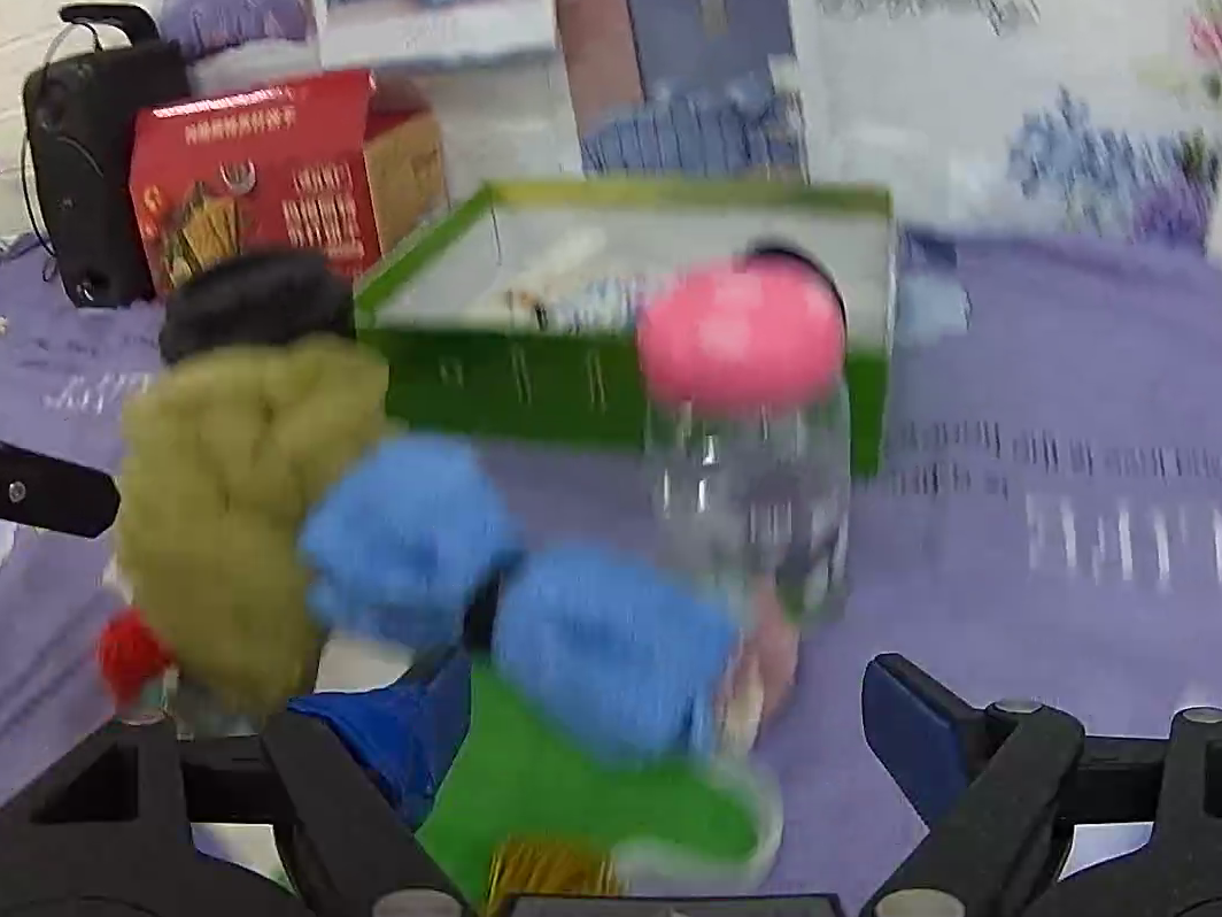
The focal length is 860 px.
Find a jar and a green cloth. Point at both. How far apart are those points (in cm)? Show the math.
Jar: pixel (740, 344), depth: about 24.8 cm
Green cloth: pixel (523, 779), depth: about 23.0 cm
Offset in the image plane: about 14.0 cm
Depth offset = 24.8 - 23.0 = 1.8 cm
Straight-line distance = sqrt(offset in the image plane^2 + depth offset^2) = sqrt(14.0^2 + 1.8^2) = 14.1 cm
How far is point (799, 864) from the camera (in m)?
0.225
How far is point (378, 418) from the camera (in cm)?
27.1
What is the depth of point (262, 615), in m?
0.242
